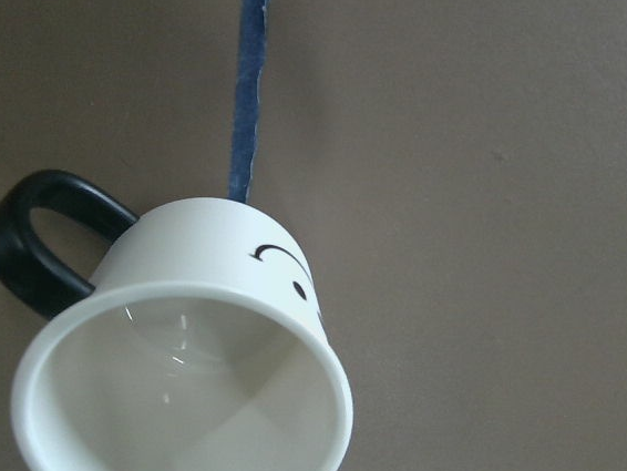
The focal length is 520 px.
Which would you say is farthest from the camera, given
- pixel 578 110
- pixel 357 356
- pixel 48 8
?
pixel 357 356

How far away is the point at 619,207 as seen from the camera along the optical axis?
231 millimetres

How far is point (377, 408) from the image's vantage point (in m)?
0.260

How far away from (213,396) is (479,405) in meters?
0.137

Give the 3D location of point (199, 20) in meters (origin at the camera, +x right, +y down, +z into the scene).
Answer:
(-0.040, -0.076, 0.183)

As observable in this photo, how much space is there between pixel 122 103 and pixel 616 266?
22.8 centimetres

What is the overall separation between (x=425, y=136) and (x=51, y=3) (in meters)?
0.145

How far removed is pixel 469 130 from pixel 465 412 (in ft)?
0.483

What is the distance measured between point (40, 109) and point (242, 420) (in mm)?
147

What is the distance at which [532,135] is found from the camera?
214mm

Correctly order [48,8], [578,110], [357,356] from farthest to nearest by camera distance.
1. [357,356]
2. [578,110]
3. [48,8]

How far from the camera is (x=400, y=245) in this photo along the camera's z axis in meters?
0.227

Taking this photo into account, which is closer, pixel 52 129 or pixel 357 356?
pixel 52 129

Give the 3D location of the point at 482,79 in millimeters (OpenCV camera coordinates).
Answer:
(66, -61, 203)

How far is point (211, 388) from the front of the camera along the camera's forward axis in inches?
8.87

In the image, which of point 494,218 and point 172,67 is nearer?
point 172,67

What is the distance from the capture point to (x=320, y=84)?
0.197 metres

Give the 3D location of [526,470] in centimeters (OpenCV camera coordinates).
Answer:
(11.9, 13.2, 28.8)

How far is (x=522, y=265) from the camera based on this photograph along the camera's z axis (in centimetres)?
23.7

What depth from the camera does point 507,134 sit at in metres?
0.213

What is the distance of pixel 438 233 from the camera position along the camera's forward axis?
0.743 feet

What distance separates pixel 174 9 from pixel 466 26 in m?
0.107
